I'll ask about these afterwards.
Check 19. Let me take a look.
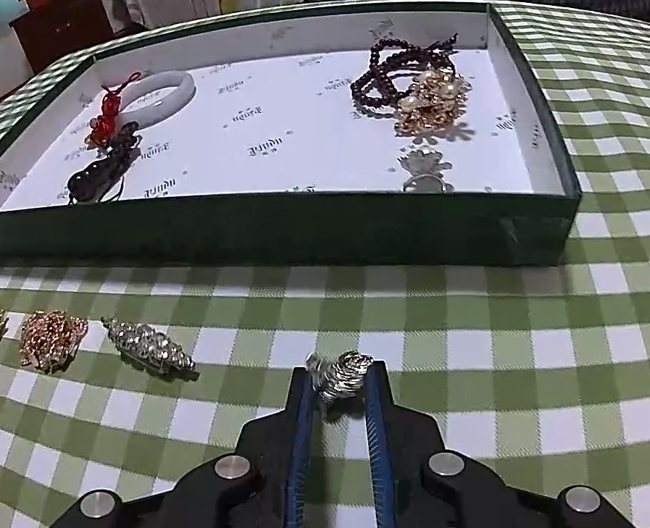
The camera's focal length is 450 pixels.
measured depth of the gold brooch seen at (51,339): 15.4 cm
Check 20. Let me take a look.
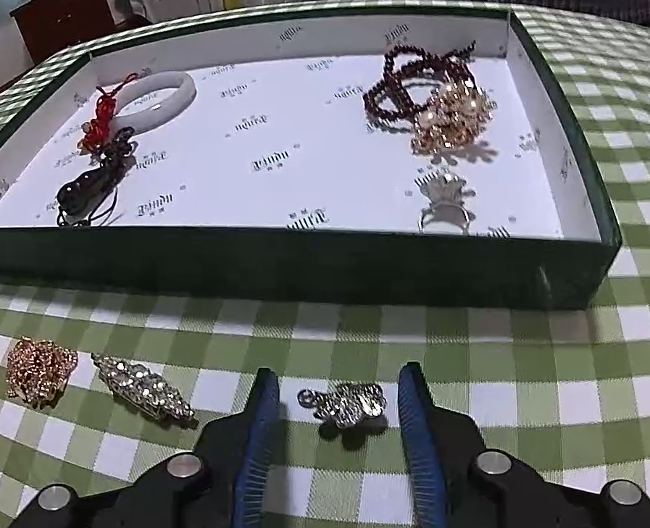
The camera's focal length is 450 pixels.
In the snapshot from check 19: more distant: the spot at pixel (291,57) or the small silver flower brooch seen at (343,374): the spot at pixel (291,57)
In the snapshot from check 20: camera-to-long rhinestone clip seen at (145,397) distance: 12.8 cm
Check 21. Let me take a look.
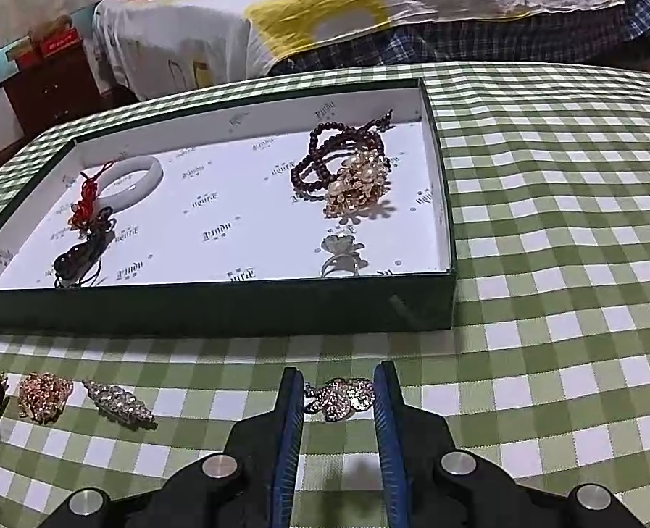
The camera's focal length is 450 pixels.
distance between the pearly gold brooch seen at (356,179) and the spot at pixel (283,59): 36.6 cm
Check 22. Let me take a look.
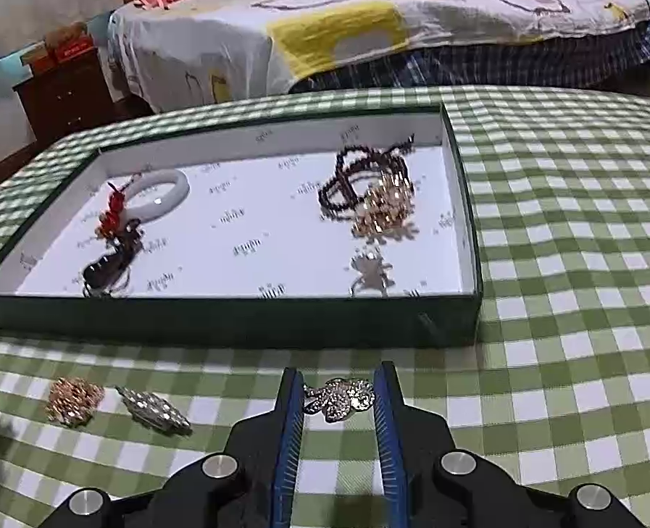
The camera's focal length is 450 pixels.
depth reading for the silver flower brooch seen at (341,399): 13.3 cm
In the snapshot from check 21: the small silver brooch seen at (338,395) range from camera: 17.2 cm
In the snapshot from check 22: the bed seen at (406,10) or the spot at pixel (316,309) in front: the spot at pixel (316,309)
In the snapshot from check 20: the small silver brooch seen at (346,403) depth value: 12.1 cm
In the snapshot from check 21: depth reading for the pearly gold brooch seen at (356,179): 25.2 cm
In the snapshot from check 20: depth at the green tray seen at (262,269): 14.4 cm
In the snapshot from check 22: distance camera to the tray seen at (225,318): 20.2 cm
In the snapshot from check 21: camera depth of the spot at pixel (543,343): 17.1 cm
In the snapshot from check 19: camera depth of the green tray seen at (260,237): 16.1 cm
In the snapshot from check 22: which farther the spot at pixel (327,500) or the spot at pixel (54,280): the spot at pixel (54,280)
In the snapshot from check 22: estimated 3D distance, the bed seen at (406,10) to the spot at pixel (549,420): 64.5 cm
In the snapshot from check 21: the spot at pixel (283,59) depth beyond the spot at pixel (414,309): 36.0 cm
